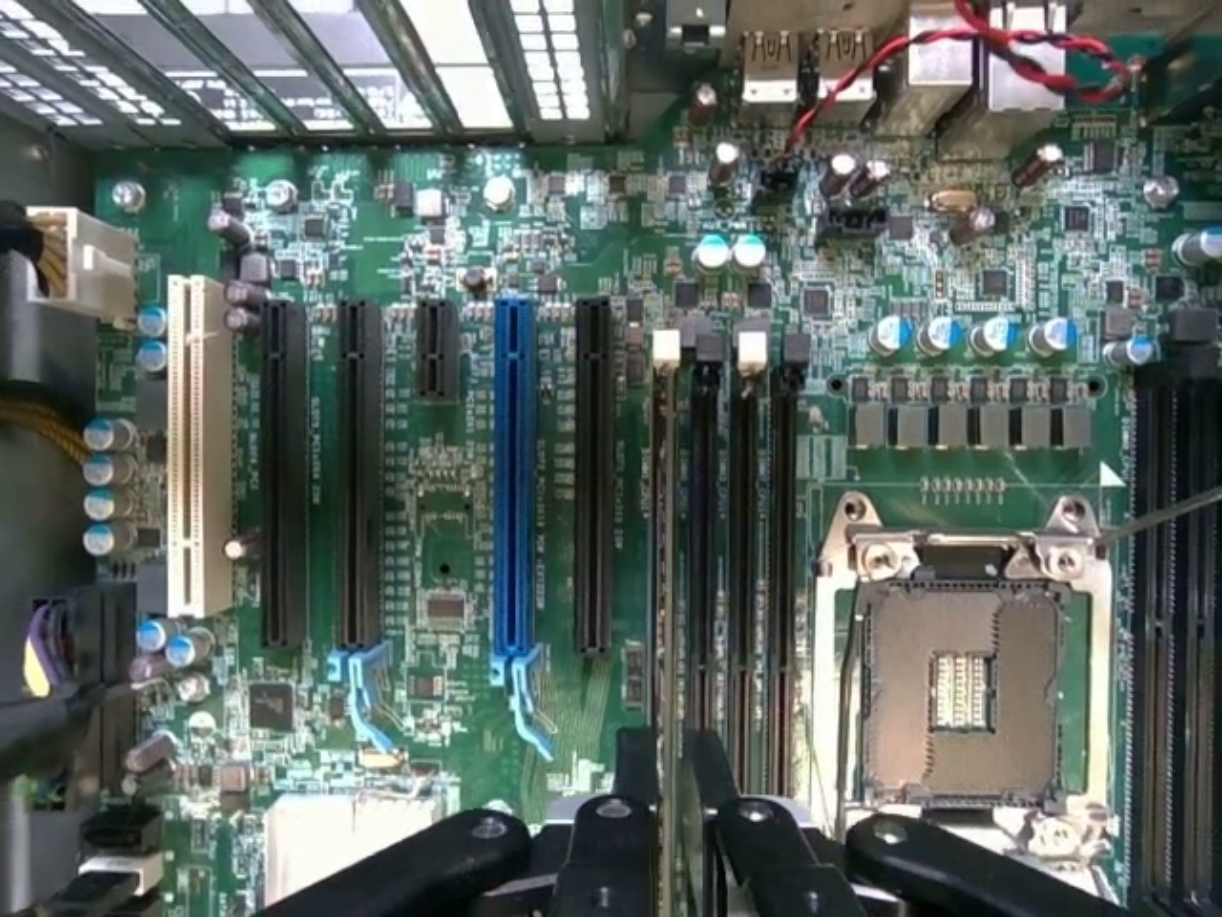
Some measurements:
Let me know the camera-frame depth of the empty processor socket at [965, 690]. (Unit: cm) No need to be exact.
~20cm.
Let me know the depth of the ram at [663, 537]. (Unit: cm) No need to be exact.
~19cm.
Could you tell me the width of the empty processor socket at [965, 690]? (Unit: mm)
~50mm.
